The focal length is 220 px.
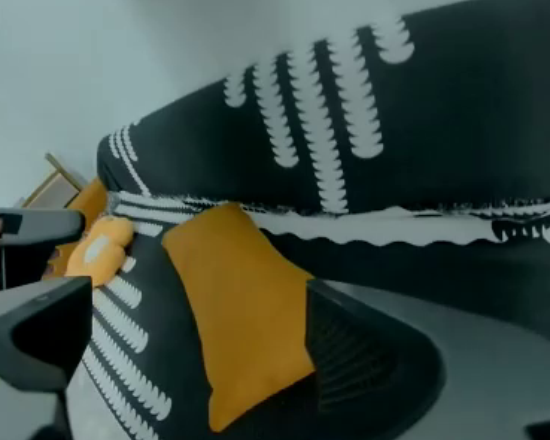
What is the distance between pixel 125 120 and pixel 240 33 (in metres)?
0.504

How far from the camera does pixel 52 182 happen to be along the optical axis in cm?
93.0

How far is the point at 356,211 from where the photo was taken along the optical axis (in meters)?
0.415

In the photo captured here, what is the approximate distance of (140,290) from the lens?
482 mm

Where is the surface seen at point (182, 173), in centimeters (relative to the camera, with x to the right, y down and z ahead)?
(-24.5, -12.1, 56.3)

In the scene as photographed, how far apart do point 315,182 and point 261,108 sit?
0.160 metres

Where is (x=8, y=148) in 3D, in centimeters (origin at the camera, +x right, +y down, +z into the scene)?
(-162.0, -36.5, 70.7)

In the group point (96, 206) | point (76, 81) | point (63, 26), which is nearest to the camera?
point (63, 26)

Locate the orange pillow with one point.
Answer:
(236, 285)

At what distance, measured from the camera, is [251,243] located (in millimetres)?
351

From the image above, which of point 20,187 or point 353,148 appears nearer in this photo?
point 353,148

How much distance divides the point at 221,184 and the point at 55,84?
84.8 cm

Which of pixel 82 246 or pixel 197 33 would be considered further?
pixel 82 246

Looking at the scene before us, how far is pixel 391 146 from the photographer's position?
12.73 inches

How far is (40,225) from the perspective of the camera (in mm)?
131

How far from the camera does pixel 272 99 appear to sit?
1.136 feet

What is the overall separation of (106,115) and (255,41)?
615 millimetres

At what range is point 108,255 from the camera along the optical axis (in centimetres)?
55.0
